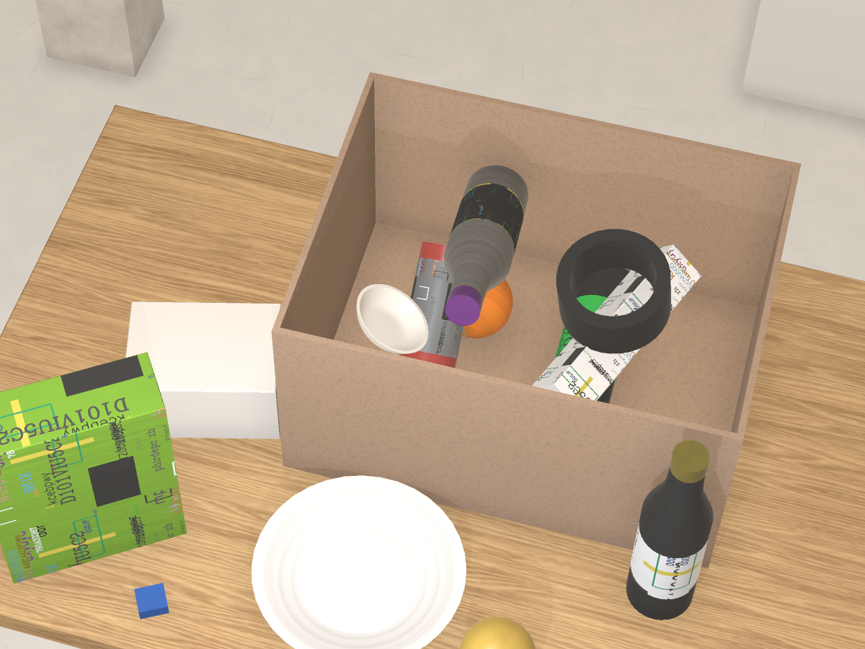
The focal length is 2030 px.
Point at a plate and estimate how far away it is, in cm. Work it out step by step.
Location: (358, 567)
Opposite edges: (252, 562), (465, 562)
Size in the image = 465 - 252 = 213 px
Real size ≈ 18.8 cm
Depth = focal length * real size / size in the image = 2030 * 18.8 / 213 = 179.2 cm
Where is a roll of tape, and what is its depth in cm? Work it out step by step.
Location: (609, 256)
Opposite edges: (613, 229), (613, 353)
Size in the image = 353 - 229 = 124 px
Real size ≈ 11.1 cm
Depth = focal length * real size / size in the image = 2030 * 11.1 / 124 = 181.7 cm
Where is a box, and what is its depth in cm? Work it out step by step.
Location: (210, 365)
Opposite edges: (202, 437), (204, 303)
Size in the image = sqrt((204 - 202)^2 + (437 - 303)^2) = 134 px
Real size ≈ 12.5 cm
Depth = focal length * real size / size in the image = 2030 * 12.5 / 134 = 189.4 cm
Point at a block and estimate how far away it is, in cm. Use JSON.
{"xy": [151, 601], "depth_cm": 178.7}
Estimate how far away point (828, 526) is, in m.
1.85
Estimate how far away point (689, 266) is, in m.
1.86
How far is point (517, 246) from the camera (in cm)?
201.2
